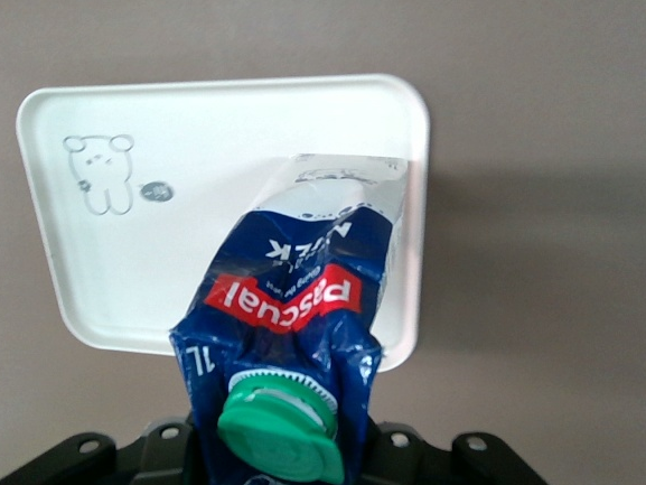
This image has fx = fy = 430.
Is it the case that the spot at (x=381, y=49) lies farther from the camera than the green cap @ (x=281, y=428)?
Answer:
yes
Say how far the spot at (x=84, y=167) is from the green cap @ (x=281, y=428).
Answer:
I'd say 311 mm.
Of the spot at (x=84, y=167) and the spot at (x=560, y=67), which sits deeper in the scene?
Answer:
Looks like the spot at (x=84, y=167).
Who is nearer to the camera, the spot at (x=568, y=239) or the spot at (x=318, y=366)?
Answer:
That's the spot at (x=318, y=366).
